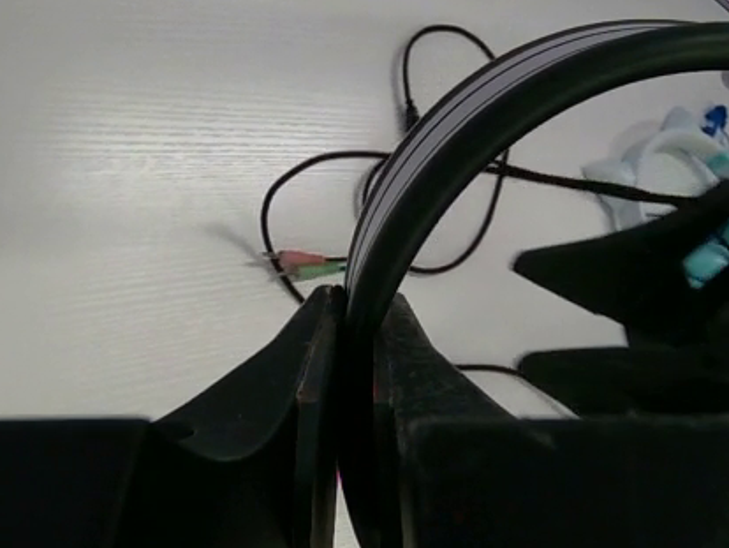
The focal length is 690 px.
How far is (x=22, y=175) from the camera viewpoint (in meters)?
0.390

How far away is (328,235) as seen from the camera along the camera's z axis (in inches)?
19.02

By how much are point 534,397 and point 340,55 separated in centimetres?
31.0

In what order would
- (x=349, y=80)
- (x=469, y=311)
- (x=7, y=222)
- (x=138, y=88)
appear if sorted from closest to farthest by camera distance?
(x=7, y=222) < (x=138, y=88) < (x=349, y=80) < (x=469, y=311)

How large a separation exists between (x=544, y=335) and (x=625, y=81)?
48.5cm

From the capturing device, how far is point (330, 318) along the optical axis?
4.80 inches

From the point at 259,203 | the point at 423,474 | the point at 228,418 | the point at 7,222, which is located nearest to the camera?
the point at 423,474

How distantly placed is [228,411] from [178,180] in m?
0.373

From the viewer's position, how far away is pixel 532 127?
0.111 metres

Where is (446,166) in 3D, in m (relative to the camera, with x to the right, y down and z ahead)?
(0.014, -0.018, 0.113)

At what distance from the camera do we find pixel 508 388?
0.550m

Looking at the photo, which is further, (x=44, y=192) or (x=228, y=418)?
(x=44, y=192)

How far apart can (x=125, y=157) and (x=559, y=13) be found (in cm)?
42.0

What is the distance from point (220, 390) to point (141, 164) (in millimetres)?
361

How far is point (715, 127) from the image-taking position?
0.706 metres

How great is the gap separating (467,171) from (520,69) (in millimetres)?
25

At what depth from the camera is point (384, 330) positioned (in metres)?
0.114

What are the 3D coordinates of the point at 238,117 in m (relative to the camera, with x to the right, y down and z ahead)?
(-0.084, -0.105, 0.457)

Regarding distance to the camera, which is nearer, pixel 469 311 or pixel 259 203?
pixel 259 203

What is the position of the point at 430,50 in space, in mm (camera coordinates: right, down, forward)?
(53, -180, 542)

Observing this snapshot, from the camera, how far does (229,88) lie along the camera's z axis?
45.6 cm

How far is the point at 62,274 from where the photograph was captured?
15.63 inches

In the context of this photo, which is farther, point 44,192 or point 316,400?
point 44,192
